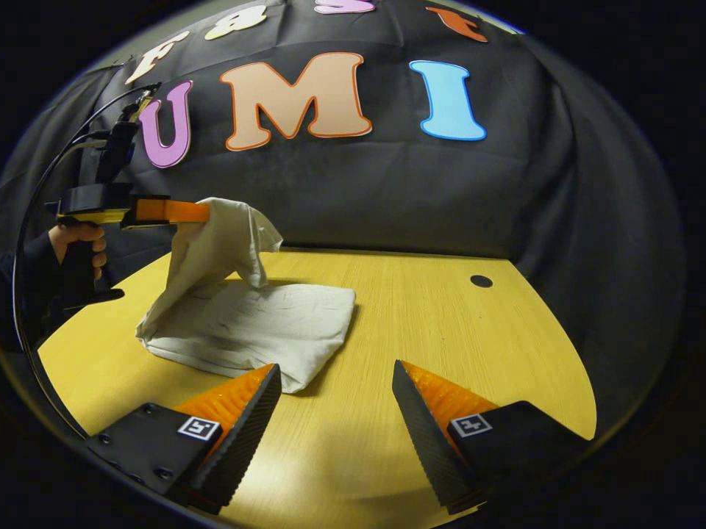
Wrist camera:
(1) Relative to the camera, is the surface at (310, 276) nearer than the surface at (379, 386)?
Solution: Nope
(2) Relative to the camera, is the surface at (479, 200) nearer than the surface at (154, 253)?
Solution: Yep
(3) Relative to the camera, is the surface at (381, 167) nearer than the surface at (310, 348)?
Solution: Nope
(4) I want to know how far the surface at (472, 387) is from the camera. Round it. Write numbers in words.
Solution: Twenty-three centimetres
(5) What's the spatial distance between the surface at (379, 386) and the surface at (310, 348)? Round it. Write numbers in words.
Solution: Ten centimetres
